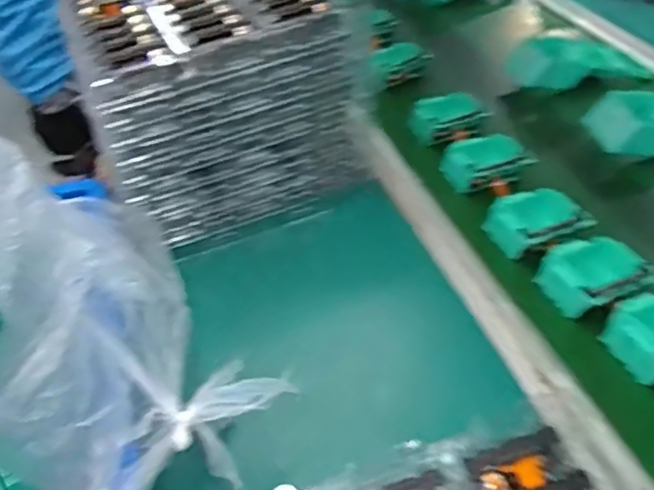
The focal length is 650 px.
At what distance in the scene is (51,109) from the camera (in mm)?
1549

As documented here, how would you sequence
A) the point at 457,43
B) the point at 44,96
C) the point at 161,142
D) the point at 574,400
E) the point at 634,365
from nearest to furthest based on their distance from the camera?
1. the point at 574,400
2. the point at 634,365
3. the point at 161,142
4. the point at 457,43
5. the point at 44,96

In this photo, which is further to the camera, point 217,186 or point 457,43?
point 457,43

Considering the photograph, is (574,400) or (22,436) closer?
(22,436)

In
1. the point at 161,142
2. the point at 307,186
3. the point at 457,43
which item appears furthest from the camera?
the point at 457,43

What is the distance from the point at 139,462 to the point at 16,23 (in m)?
1.269

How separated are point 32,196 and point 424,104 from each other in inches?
20.74

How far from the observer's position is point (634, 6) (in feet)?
3.711

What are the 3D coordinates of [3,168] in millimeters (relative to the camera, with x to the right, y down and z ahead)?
(-213, -51, 427)

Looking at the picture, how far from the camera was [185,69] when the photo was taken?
0.589 m

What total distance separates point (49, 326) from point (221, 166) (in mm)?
272

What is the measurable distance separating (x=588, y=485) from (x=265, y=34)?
45.8 cm

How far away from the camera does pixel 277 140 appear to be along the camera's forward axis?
65.3 cm

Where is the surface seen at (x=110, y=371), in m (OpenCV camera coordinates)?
(-0.151, 0.089, 0.452)

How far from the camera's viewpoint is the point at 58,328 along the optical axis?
417 millimetres

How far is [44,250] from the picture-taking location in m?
0.426

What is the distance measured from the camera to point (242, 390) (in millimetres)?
460

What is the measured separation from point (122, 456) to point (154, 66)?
0.341 metres

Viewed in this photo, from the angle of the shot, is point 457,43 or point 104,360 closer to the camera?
point 104,360

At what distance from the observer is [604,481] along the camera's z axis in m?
0.402

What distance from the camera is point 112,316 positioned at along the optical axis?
469 millimetres

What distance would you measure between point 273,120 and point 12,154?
0.266m

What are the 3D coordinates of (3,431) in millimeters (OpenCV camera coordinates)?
(-197, 114, 394)
